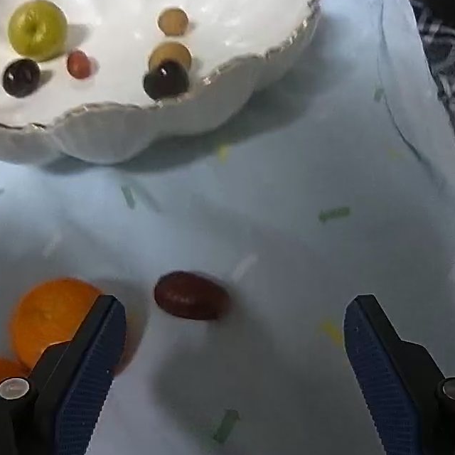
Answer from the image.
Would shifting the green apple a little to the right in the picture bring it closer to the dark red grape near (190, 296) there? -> Yes.
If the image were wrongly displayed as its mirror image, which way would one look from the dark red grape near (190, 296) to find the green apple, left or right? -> Right.
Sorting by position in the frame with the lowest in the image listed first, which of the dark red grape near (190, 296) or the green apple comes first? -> The dark red grape.
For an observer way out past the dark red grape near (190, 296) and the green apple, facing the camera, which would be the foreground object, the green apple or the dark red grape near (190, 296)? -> The green apple.
